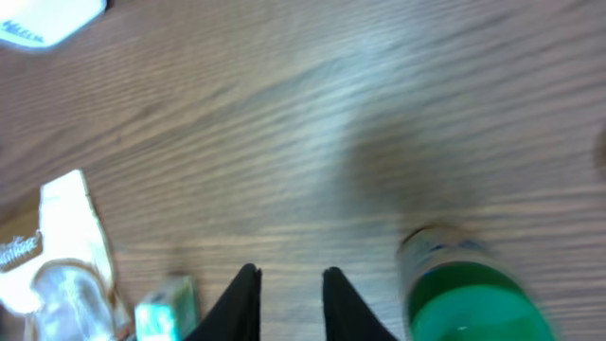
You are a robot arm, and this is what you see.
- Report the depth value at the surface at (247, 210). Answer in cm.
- 25.2 centimetres
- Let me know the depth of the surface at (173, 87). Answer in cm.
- 24.8 centimetres
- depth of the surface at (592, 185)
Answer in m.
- 0.194 metres
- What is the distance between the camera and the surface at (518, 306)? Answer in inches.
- 4.5 inches
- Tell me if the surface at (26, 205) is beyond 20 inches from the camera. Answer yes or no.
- No
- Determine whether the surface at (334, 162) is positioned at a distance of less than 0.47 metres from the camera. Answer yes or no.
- Yes
